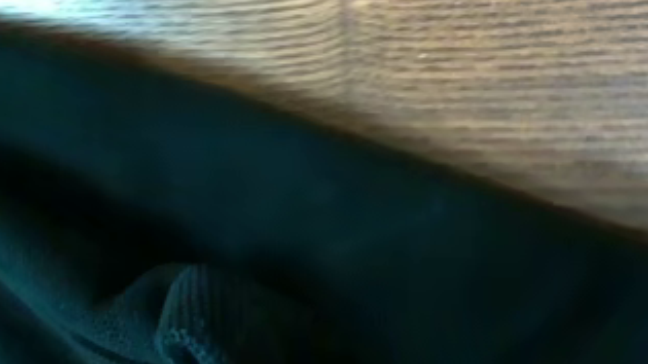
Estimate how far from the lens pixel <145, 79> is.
Approximately 0.151m.

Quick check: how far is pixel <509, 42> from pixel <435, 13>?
Around 0.016m, point to point.

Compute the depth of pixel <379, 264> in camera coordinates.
It's 0.152m away.

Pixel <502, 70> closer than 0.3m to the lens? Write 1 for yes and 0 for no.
1

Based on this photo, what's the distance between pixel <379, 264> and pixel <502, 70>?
About 0.049m, straight-line.

